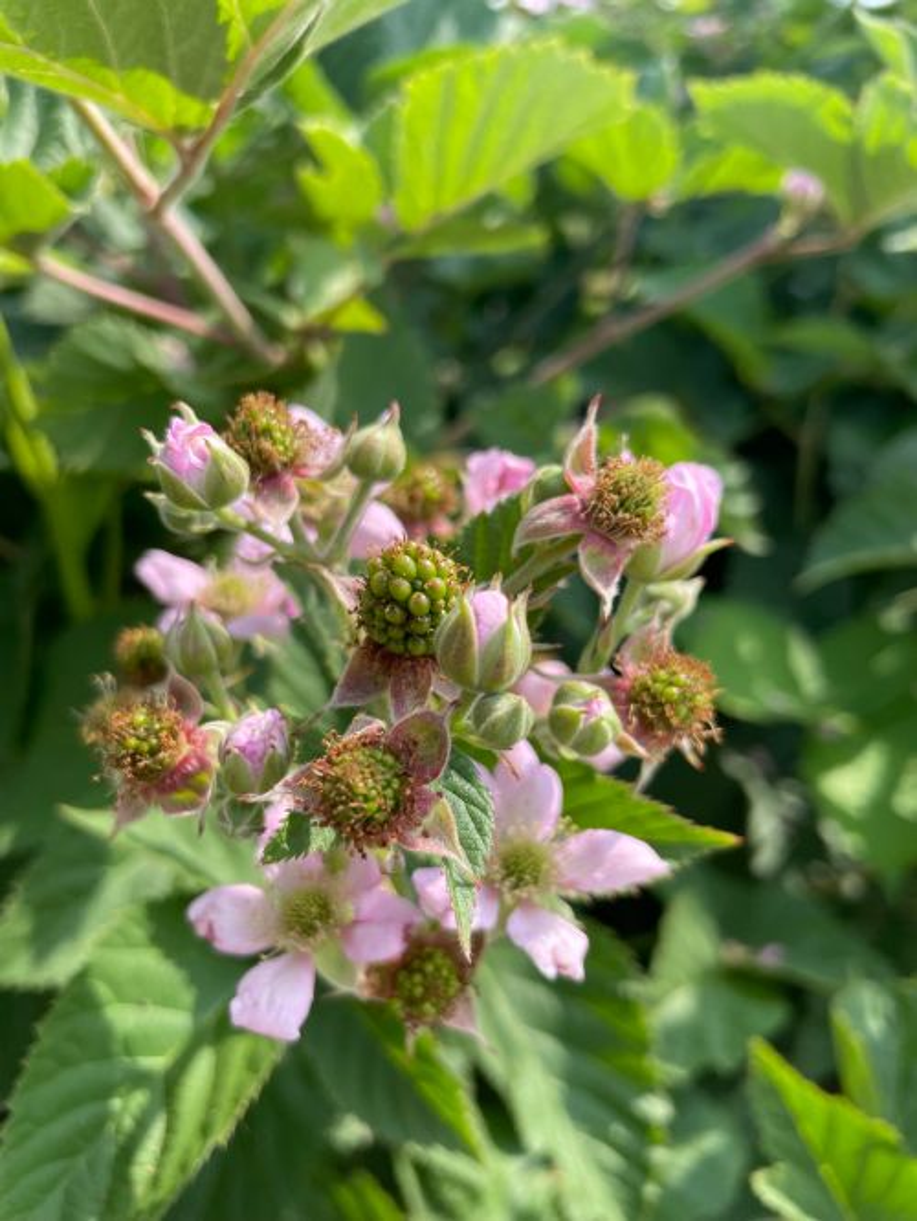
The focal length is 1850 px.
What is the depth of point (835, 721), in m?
0.365
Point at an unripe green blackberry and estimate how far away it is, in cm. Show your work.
Position in the image: (408, 596)
Edges: (387, 649), (428, 547)
Size in the image = sqrt((428 - 387)**2 + (649 - 547)**2) = 110 px
Real size ~ 1.2 cm
Distance from the camera = focal length * real size / size in the image = 1850 * 1.2 / 110 = 20.2 cm
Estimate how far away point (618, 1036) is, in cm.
26.6
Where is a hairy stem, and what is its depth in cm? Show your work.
Position in the image: (180, 237)
Edges: (77, 99), (274, 363)
Size in the image = sqrt((274 - 77)**2 + (363 - 99)**2) = 329 px
Real size ~ 5.1 cm
Distance from the camera = focal length * real size / size in the image = 1850 * 5.1 / 329 = 28.7 cm
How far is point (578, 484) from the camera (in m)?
0.223
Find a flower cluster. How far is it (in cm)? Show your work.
Position in the image: (402, 701)
Edges: (248, 1025), (595, 404)
Size in the image = sqrt((595 - 248)**2 + (1025 - 404)**2) = 711 px
Real size ~ 8.6 cm
Distance from the camera = focal length * real size / size in the image = 1850 * 8.6 / 711 = 22.4 cm
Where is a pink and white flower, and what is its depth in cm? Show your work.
Position in the image: (541, 866)
Edges: (512, 748), (573, 978)
Size in the image = sqrt((573 - 512)**2 + (978 - 748)**2) = 238 px
Real size ~ 2.9 cm
Distance from the camera = focal length * real size / size in the image = 1850 * 2.9 / 238 = 22.5 cm
